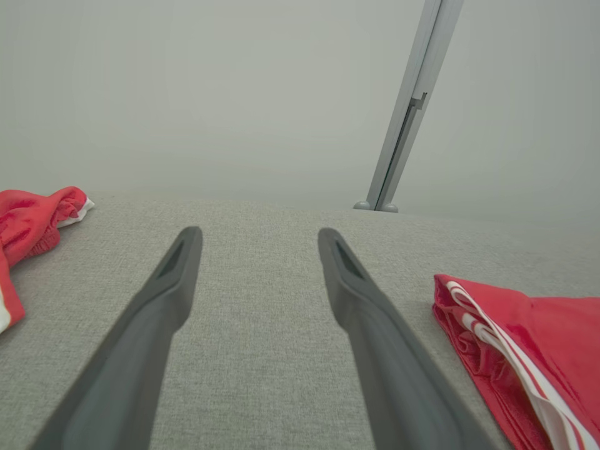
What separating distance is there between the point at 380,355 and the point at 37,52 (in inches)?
31.44

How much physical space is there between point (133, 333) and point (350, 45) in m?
0.653

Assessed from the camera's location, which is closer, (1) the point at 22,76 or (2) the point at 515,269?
(2) the point at 515,269

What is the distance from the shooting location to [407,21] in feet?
1.881

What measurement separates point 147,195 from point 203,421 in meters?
0.331

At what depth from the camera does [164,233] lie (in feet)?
1.072

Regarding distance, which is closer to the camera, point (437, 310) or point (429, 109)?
point (437, 310)

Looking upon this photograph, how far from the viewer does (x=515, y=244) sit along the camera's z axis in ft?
1.418

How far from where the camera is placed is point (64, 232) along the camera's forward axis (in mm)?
307

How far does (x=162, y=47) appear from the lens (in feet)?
1.807

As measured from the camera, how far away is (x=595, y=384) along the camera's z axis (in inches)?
8.35

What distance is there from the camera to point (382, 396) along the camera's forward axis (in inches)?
2.43

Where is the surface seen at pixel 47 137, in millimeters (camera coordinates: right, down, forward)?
(-567, -197, 615)

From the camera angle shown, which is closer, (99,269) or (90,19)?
(99,269)

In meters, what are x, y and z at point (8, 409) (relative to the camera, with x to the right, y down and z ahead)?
(-0.173, 0.111, 0.159)

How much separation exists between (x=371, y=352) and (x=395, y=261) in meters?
0.289

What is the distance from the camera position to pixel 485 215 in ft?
2.677

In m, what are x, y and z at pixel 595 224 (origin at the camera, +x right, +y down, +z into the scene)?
(0.778, -0.003, 0.850)

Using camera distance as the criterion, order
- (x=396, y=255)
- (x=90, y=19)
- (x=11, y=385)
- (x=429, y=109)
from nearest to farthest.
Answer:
(x=11, y=385)
(x=396, y=255)
(x=90, y=19)
(x=429, y=109)

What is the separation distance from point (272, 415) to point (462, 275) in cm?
24.7

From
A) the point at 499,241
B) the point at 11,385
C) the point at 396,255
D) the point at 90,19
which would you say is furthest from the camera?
the point at 90,19

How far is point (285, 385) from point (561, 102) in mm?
824

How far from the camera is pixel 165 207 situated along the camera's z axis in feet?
1.275
